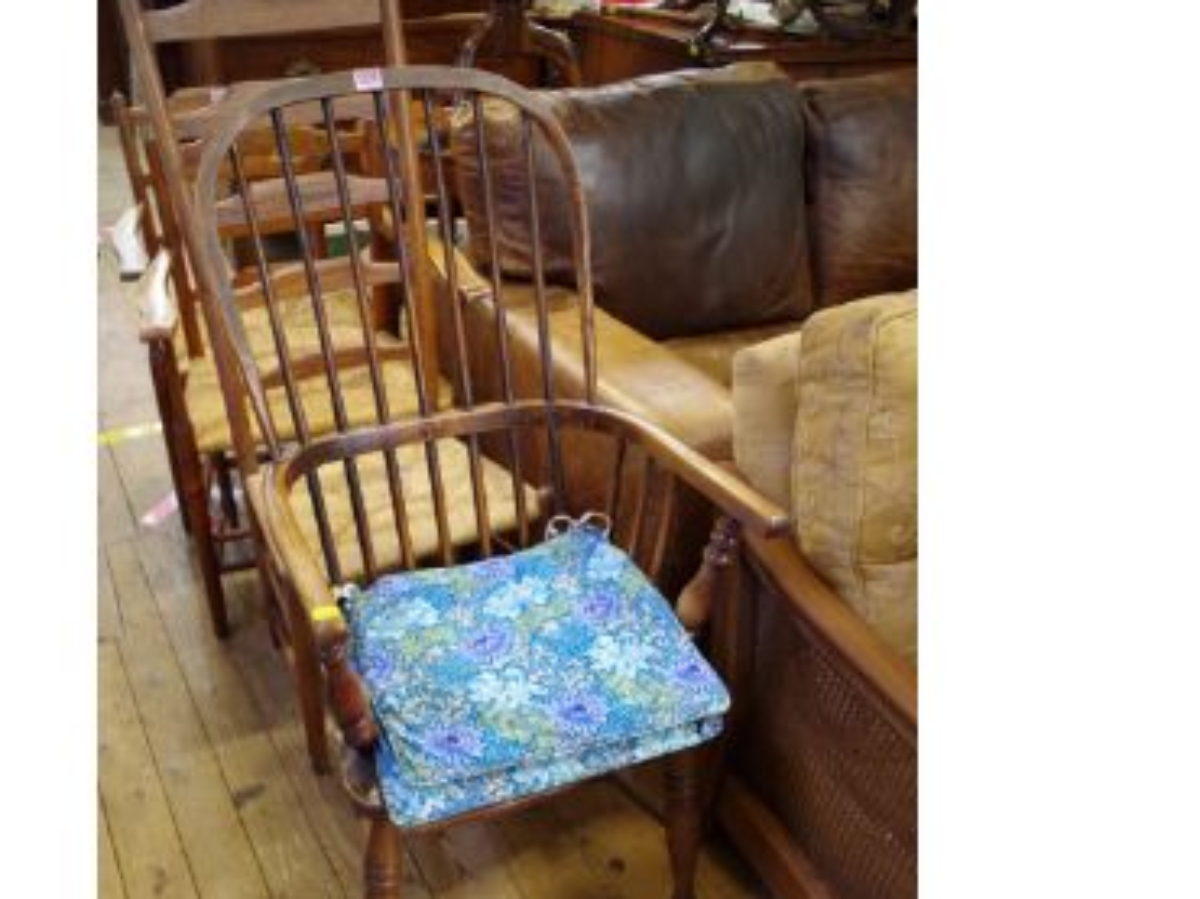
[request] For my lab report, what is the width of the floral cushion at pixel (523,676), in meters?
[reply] 0.36 m
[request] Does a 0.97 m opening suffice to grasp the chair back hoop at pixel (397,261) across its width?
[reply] yep
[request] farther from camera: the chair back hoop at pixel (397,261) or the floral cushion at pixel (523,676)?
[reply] the chair back hoop
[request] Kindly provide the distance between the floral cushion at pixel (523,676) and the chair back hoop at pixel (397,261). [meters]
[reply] 0.63 m
